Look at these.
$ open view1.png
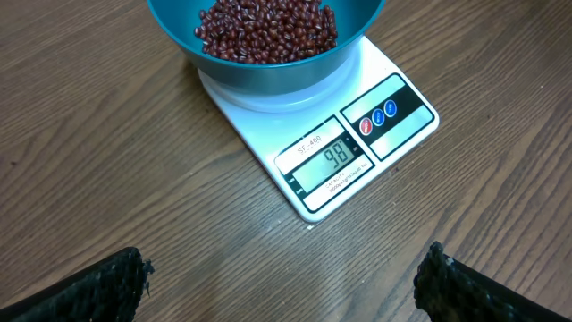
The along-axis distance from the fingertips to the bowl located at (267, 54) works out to 17.6 centimeters.
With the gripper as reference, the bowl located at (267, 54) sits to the left.
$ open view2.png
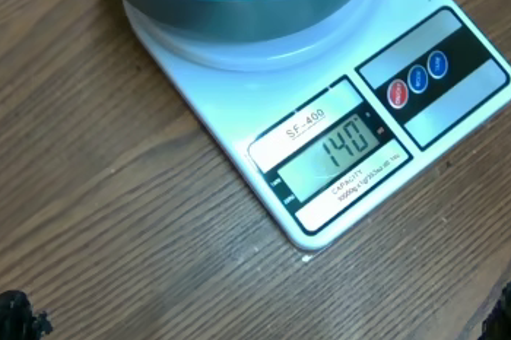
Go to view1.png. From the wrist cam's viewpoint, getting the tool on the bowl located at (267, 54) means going up.
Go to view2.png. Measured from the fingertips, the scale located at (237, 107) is 15.9 centimeters away.
